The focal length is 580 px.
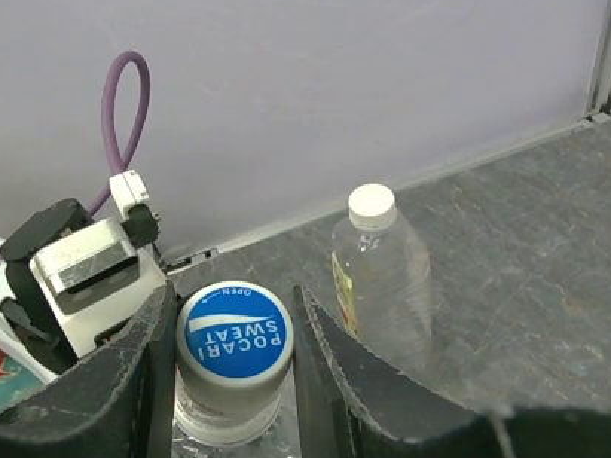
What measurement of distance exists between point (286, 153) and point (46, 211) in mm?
510

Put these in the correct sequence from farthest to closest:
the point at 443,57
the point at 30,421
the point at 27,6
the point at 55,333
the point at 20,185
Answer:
the point at 443,57 > the point at 20,185 > the point at 27,6 > the point at 55,333 > the point at 30,421

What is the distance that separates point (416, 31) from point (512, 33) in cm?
14.7

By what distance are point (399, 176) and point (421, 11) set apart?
0.26 meters

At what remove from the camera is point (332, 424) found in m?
0.07

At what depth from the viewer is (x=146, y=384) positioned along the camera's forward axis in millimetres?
86

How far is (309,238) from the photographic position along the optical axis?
31.82 inches

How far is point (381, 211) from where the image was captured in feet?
1.62

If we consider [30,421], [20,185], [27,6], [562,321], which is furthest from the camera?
[20,185]

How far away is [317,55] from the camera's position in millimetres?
747

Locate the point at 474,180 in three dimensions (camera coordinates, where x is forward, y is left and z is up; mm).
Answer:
(837, -235, 68)

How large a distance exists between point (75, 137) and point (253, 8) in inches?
10.75

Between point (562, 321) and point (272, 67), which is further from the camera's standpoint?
point (272, 67)

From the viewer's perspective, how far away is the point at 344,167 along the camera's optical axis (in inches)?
34.70

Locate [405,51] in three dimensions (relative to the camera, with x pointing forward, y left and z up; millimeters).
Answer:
(785, -131, 236)

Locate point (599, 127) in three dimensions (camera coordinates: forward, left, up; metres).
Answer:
(0.873, -0.420, 0.147)

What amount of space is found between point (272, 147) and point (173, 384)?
73.1cm

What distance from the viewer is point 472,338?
0.66m

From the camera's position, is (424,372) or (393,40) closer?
(424,372)

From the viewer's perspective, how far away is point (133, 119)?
2.355 feet

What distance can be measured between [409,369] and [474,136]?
17.07 inches

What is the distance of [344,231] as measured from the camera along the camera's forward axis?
1.774ft

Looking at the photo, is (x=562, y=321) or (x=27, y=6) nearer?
(x=27, y=6)
